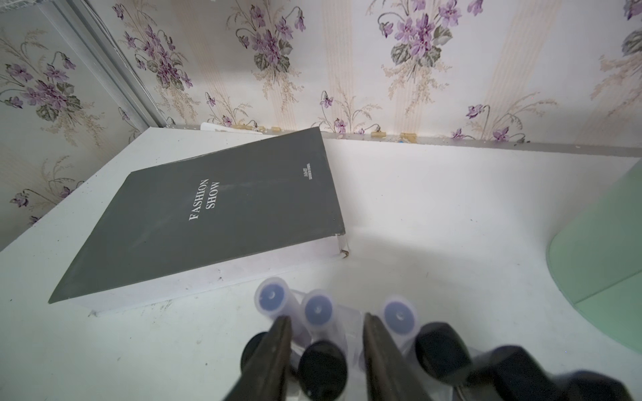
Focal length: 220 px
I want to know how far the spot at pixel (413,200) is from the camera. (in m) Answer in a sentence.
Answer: The camera is 0.261 metres from the spot at pixel (413,200).
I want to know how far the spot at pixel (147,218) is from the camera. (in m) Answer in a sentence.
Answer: The camera is 0.245 metres from the spot at pixel (147,218).
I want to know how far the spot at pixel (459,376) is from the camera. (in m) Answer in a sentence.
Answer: The camera is 0.082 metres from the spot at pixel (459,376).
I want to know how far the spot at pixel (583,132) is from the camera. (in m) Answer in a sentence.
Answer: The camera is 0.295 metres from the spot at pixel (583,132).
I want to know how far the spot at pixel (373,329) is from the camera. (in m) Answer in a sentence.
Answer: The camera is 0.084 metres from the spot at pixel (373,329).
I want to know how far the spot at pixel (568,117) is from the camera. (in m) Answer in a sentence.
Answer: The camera is 0.289 metres from the spot at pixel (568,117).
